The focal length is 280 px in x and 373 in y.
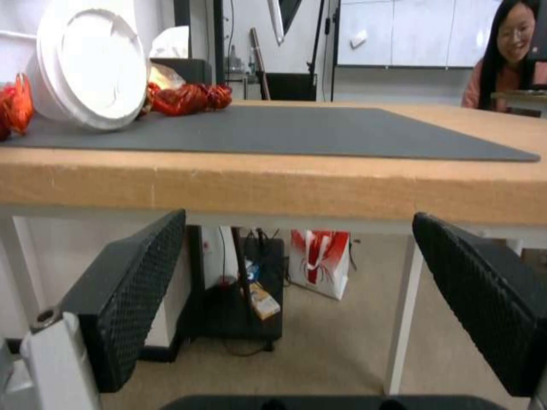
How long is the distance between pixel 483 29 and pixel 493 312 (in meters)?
2.956

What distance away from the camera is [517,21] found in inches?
48.27

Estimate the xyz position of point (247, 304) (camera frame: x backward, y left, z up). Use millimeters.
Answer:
(-1115, 111, -296)

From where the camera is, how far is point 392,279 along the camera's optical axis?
151.5 centimetres

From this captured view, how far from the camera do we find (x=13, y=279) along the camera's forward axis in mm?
872

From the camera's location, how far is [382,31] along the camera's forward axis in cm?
230.7

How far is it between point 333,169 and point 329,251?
46.91 inches

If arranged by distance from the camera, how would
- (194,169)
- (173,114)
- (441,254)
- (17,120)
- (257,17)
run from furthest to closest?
1. (257,17)
2. (173,114)
3. (17,120)
4. (194,169)
5. (441,254)

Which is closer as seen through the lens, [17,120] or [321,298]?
[17,120]

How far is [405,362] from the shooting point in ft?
3.432

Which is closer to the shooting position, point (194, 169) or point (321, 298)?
point (194, 169)

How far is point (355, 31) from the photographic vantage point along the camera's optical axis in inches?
91.54

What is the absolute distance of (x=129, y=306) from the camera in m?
0.072

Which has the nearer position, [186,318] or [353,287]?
[186,318]

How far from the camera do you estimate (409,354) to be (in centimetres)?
107.7

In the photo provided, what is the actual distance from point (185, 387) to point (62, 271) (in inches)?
20.75

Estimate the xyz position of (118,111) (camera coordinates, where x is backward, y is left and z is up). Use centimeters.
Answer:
(-24.4, 13.9, 6.3)

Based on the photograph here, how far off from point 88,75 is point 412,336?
1.278 meters

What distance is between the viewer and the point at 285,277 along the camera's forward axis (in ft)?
4.850

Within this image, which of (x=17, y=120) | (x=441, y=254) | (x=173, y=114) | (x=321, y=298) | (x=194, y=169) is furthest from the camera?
(x=321, y=298)

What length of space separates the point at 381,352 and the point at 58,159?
3.863ft

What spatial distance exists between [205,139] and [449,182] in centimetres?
16.8

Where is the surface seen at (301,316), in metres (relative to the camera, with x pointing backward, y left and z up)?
(-1.258, -0.120, -0.375)
